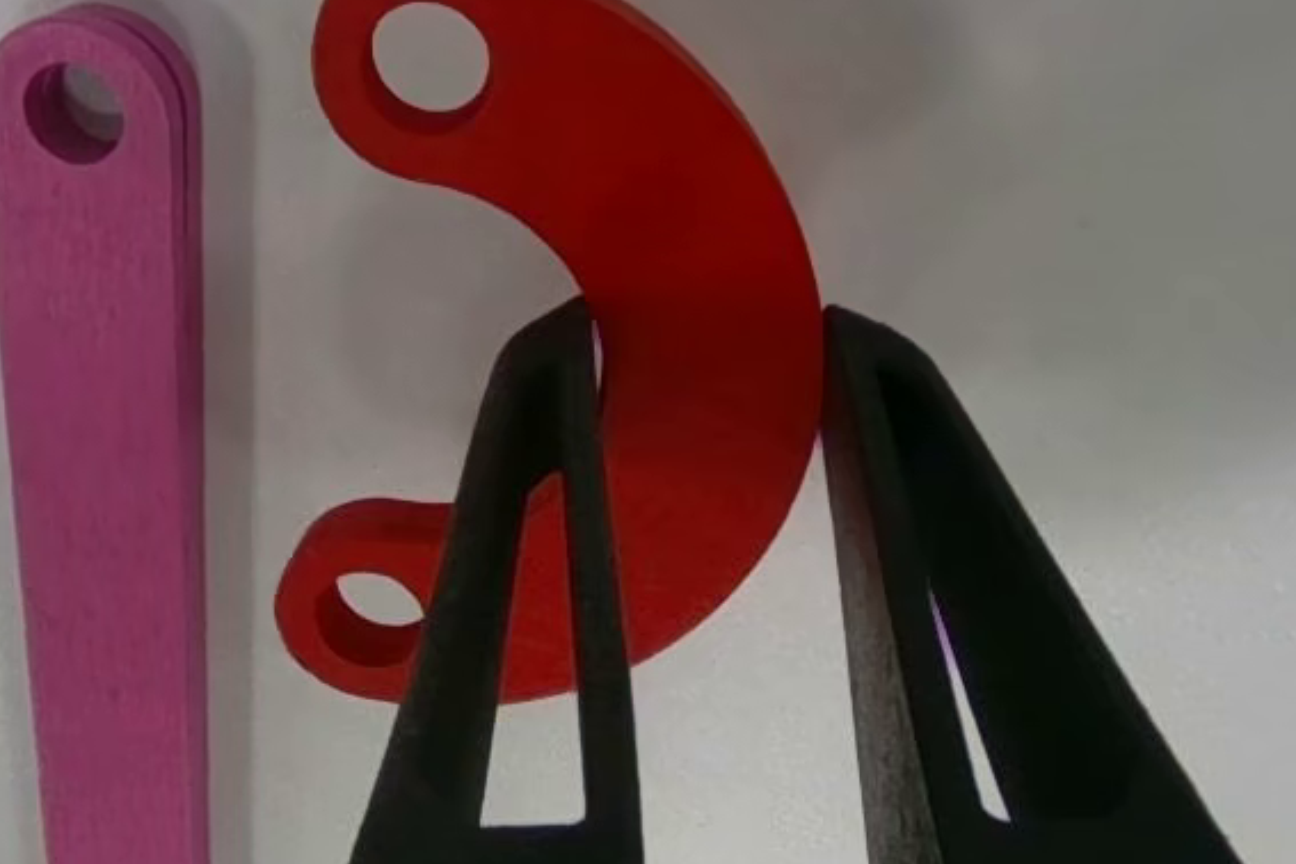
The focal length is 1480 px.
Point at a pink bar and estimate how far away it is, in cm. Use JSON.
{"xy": [99, 289], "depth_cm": 14.0}
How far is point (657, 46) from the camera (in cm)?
11.1
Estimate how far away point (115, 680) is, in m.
0.161
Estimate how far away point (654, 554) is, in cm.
13.2
